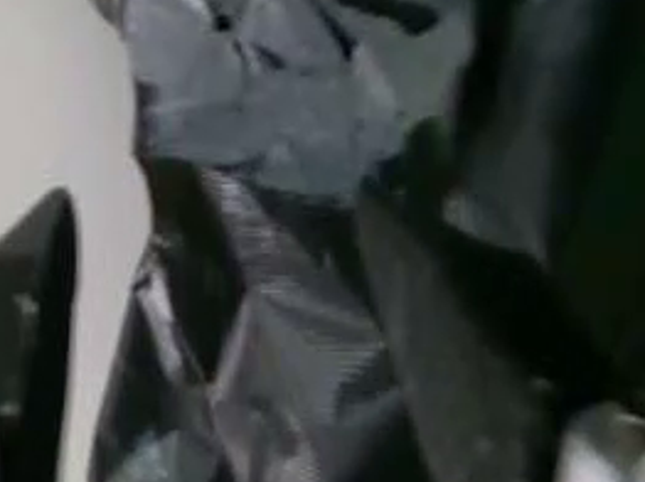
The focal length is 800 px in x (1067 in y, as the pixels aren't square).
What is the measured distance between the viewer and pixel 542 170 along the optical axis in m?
0.154

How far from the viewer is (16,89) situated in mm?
223

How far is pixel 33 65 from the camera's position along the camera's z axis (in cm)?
21.8

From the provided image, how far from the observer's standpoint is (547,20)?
0.143 metres

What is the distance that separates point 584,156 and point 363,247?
3.9 cm

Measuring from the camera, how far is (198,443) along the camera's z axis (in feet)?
0.722

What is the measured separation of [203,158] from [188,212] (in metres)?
0.025

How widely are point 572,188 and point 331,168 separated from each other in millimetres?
42

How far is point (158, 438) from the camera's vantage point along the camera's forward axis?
0.224 m

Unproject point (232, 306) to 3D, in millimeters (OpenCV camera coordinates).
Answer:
(-21, 12, 190)

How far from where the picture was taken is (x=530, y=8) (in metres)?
0.143

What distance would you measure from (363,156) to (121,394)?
109mm

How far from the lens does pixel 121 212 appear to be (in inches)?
9.34

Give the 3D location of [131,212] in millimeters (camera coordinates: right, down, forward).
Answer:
(-57, -6, 237)

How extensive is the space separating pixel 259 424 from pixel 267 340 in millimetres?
21

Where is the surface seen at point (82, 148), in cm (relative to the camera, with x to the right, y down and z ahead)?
(-7.0, -2.1, 22.9)

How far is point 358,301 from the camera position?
6.78 inches
